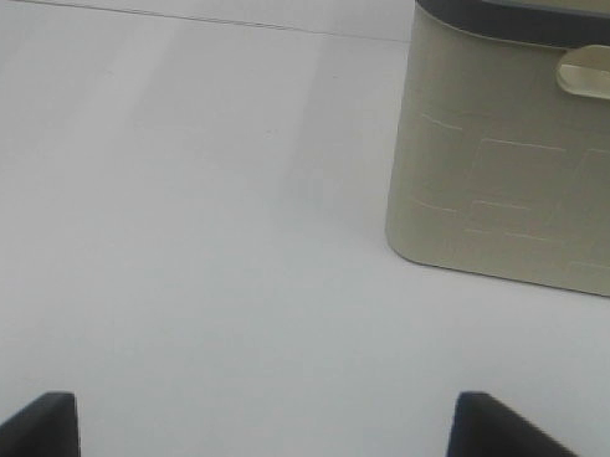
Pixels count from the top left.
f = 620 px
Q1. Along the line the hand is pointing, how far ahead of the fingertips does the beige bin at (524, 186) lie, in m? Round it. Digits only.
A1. 0.28

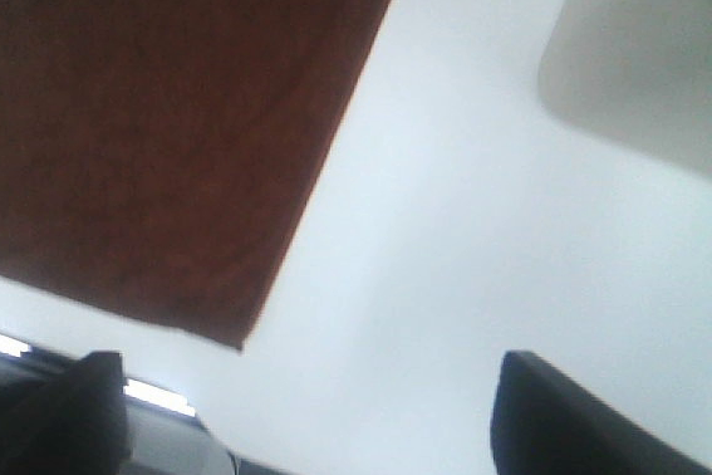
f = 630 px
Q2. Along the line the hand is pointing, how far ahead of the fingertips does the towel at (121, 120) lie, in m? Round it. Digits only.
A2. 0.29

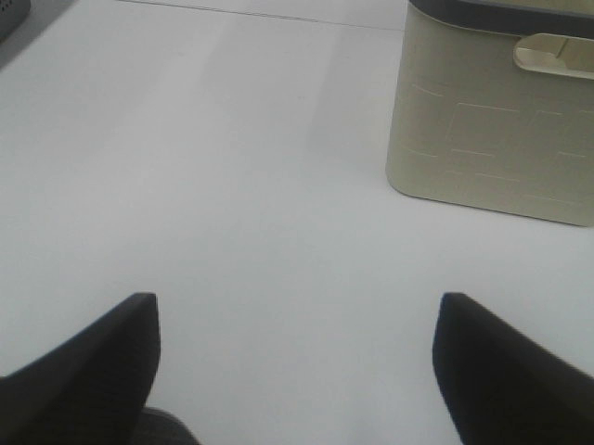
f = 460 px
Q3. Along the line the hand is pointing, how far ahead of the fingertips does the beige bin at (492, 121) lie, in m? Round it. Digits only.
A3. 0.27

